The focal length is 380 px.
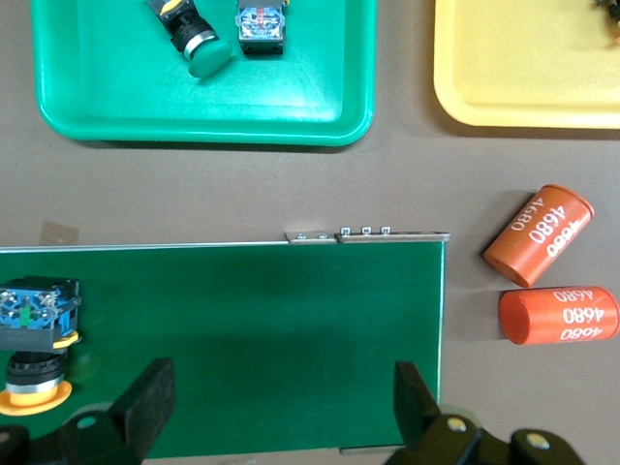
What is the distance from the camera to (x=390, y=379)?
27.0 centimetres

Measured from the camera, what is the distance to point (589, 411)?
0.359 meters

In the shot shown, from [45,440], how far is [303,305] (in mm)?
168

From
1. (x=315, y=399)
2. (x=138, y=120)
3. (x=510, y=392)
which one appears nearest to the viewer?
(x=315, y=399)

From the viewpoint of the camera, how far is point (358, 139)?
319mm

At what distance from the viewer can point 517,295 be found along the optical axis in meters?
0.322

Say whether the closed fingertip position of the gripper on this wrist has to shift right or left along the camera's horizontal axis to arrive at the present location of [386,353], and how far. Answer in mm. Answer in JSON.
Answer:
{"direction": "right", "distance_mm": 63}

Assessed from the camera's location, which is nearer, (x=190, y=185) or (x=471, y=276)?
(x=190, y=185)

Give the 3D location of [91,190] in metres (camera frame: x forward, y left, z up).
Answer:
(0.307, 0.182, 0.036)

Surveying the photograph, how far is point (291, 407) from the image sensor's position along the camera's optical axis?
10.39 inches

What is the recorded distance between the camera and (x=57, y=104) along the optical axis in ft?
0.922

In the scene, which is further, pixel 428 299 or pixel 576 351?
pixel 576 351

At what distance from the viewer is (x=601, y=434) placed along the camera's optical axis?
36.2 centimetres

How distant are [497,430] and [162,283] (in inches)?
13.15

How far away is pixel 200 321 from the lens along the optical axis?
0.830 ft

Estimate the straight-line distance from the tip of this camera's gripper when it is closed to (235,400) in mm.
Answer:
119

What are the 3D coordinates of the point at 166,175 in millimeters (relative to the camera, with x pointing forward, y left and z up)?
(310, 121, 48)

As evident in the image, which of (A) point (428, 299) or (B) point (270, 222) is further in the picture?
(B) point (270, 222)

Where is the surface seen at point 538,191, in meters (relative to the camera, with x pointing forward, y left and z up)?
(0.334, -0.203, 0.038)

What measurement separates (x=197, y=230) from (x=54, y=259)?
10.5 cm

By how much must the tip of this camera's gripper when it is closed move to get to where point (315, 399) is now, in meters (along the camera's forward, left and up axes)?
(0.101, -0.013, -0.058)

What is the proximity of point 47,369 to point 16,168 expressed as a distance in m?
0.173

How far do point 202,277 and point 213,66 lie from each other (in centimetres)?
16.6

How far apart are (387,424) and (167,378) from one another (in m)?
0.190

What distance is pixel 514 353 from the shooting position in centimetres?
34.8

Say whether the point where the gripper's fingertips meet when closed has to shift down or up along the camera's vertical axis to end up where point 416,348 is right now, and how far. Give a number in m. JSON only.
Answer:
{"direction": "down", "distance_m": 0.023}

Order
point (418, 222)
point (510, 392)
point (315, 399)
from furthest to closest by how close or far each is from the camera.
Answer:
1. point (510, 392)
2. point (418, 222)
3. point (315, 399)
